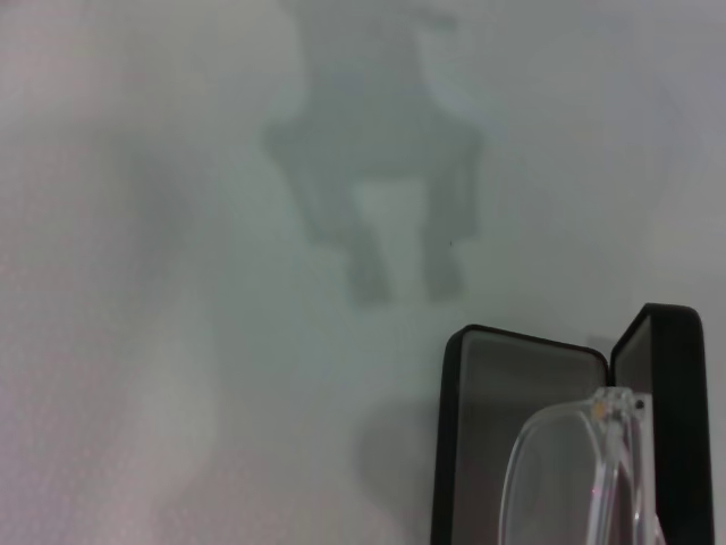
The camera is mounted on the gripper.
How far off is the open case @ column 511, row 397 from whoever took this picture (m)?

0.261 m.

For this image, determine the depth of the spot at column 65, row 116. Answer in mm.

264 mm.

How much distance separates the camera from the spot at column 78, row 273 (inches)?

9.7 in.

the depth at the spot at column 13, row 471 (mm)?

221 mm.

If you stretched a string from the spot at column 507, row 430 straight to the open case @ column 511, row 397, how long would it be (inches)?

0.5 in.

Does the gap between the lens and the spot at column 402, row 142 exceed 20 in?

No.

